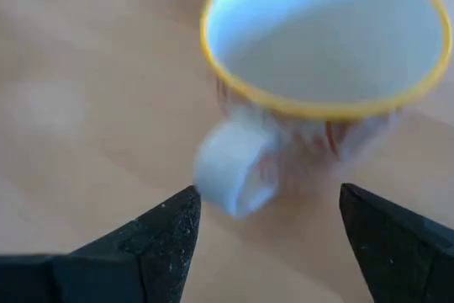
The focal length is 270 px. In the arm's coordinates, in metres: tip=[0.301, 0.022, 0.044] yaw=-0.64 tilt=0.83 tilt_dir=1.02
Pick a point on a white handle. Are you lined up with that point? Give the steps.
White handle: pixel (232, 186)
Where the gripper would land, going straight down: (274, 229)
Offset right in the image ≈ -0.014 m
Offset up in the image ≈ 0.002 m
Image right, in the arm's axes = (cos(yaw), sin(yaw)) = (cos(-0.64), sin(-0.64)) = (0.802, -0.597)
Image up, in the arm's axes = (-sin(yaw), cos(yaw)) = (0.597, 0.802)
Move = offset right × image right + offset up × image up = -0.014 × (0.802, -0.597) + 0.002 × (0.597, 0.802) = (-0.010, 0.010) m
Target = tip + move = (0.301, 0.022) + (-0.010, 0.010) = (0.291, 0.032) m
Length of the move = √((-0.010)² + 0.010²) = 0.014 m
Lined up (within 0.02 m)? 0.014 < 0.02, so yes
